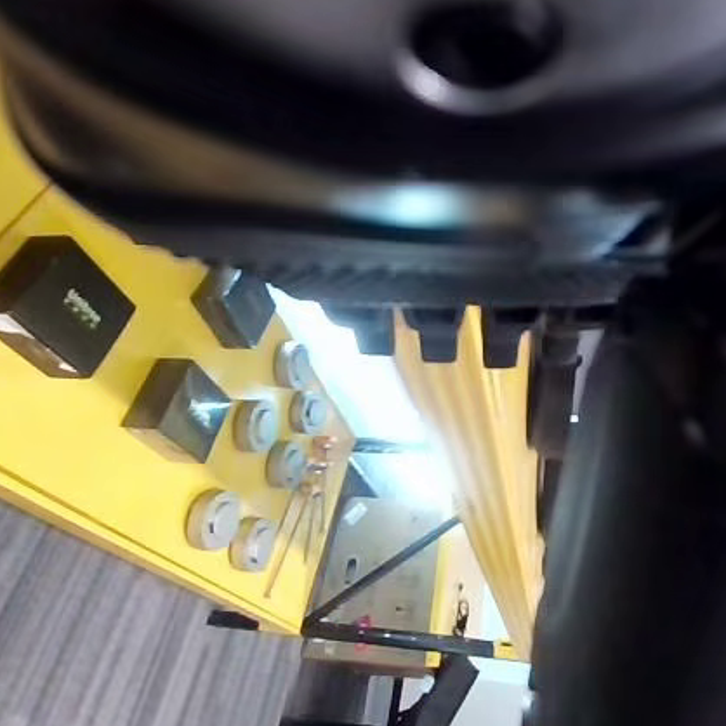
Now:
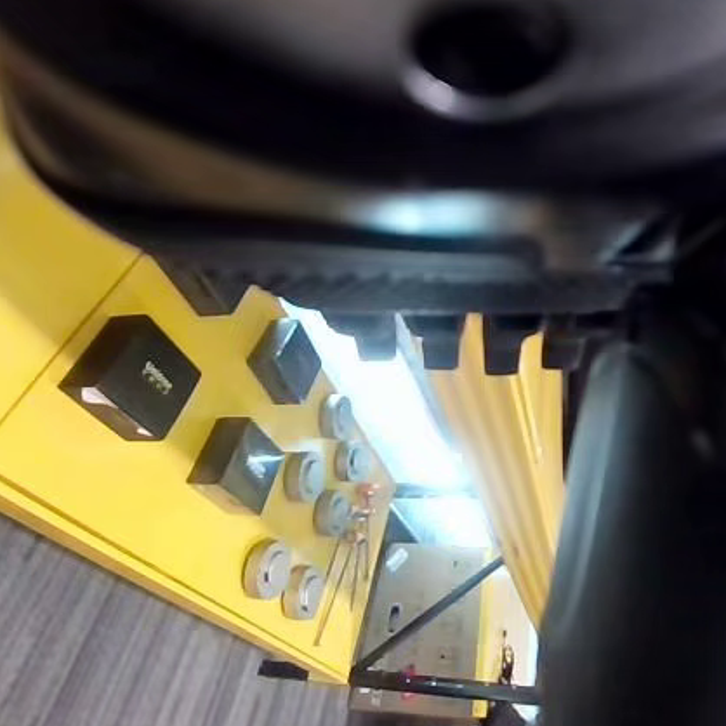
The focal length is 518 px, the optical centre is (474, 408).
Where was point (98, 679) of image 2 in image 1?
[29, 628]
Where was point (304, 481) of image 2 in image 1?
[255, 431]
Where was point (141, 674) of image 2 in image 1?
[78, 623]
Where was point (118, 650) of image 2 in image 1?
[52, 598]
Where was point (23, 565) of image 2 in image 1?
out of view
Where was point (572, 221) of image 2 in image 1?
on the gripper
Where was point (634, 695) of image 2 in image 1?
on the gripper
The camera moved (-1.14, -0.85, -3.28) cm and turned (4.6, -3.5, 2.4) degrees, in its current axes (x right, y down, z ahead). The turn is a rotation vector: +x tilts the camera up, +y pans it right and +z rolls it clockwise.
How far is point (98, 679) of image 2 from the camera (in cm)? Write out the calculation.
In image 1: (29, 628)
Lens distortion: small
With the camera's turn undone = (29, 628) rotated by (-4.6, 3.5, -2.4) degrees = (76, 685)
Parallax in x = 76 - 98 = -22 px
Pixels from centre = 76 - 474 = -398 px
Depth = (focal length · move right - pixels from centre · move ahead) / parallax = (518 · (-1.14) - (-398) · (-3.28)) / (-22) = (-590.52 - 1305.44) / (-22) = -1895.96 / (-22) = 86.2 cm
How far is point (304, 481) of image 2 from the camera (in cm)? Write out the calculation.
In image 1: (255, 431)
Lens distortion: small
With the camera's turn undone = (255, 431) rotated by (-4.6, 3.5, -2.4) degrees = (292, 480)
Parallax in x = 292 - 304 = -12 px
Pixels from centre = 292 - 474 = -182 px
Depth = (focal length · move right - pixels from centre · move ahead) / parallax = (518 · (-1.14) - (-182) · (-3.28)) / (-12) = (-590.52 - 596.96) / (-12) = -1187.48 / (-12) = 99.0 cm
